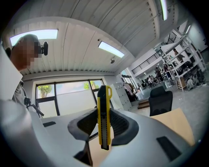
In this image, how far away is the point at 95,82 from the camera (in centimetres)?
291.0

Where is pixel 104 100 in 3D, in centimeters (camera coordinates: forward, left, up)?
(11.2, 0.0, -3.2)

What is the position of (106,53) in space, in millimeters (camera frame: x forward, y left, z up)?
(1820, -96, 1310)

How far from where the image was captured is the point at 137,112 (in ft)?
6.151

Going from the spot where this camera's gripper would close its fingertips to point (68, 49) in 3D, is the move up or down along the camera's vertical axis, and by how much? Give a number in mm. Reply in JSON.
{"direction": "up", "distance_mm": 1151}

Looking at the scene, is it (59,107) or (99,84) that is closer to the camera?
(59,107)

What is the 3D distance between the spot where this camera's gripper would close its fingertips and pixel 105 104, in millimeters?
15

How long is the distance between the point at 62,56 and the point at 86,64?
0.987 m

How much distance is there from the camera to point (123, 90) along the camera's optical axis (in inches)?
107.97

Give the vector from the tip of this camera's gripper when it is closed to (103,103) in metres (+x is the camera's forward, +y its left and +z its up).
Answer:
(0.004, -0.006, 0.012)

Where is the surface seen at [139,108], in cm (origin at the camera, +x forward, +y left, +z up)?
(206.6, -178.2, -112.8)

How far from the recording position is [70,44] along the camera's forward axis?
101.7 centimetres

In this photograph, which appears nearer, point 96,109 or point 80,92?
point 96,109

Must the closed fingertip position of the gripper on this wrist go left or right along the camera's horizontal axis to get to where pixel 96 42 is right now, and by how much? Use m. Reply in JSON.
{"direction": "left", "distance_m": 0.236}

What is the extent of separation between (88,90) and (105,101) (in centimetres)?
256.5

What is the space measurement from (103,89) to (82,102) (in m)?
2.407

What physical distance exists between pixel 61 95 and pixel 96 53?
2.286 meters

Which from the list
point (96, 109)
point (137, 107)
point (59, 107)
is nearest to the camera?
point (96, 109)

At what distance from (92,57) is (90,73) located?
0.883m

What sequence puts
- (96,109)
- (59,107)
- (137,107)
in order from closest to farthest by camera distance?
(96,109) → (59,107) → (137,107)

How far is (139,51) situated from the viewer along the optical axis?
2058 millimetres

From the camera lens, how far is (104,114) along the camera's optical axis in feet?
0.349

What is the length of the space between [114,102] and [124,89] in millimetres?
957

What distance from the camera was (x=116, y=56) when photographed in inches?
84.08

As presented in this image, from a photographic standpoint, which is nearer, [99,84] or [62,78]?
[62,78]

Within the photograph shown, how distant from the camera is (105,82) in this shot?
2.890m

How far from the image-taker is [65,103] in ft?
5.824
